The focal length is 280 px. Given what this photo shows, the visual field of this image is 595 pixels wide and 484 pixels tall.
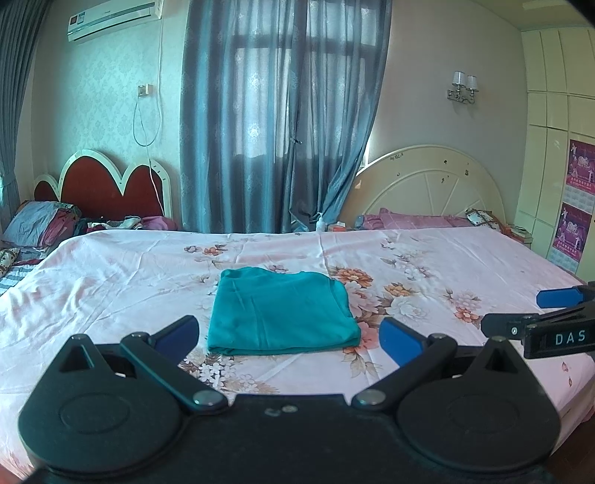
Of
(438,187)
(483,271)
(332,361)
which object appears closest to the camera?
(332,361)

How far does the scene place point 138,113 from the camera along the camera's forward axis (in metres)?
1.65

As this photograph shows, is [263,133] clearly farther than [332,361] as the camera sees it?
Yes

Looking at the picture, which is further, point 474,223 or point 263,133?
point 474,223

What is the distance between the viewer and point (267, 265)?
2.406 feet

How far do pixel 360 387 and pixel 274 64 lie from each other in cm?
189.5

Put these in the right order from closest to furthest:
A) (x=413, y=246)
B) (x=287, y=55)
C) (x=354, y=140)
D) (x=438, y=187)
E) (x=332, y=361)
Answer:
(x=332, y=361)
(x=413, y=246)
(x=287, y=55)
(x=354, y=140)
(x=438, y=187)

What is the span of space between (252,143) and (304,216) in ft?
2.11

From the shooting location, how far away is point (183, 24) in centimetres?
140.9

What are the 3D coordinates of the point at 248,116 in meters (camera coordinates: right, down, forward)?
(-0.285, -0.921, 1.715)

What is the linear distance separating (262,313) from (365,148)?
1.71m

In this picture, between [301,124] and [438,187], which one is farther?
[438,187]

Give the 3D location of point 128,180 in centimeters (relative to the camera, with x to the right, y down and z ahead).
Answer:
(-120.4, -53.5, 175.6)

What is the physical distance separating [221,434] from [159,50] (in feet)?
7.54

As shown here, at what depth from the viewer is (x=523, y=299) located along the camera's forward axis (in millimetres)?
552

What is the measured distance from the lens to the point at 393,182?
2006 millimetres

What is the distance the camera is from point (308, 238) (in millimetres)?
904

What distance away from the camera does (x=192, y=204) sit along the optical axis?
6.172 ft

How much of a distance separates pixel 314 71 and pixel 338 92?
232 mm

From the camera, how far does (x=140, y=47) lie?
1425 millimetres

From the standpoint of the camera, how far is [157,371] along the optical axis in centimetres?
6.9

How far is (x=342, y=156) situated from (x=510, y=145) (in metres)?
1.88

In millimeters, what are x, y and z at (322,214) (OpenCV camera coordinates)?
(227, -270, 1985)
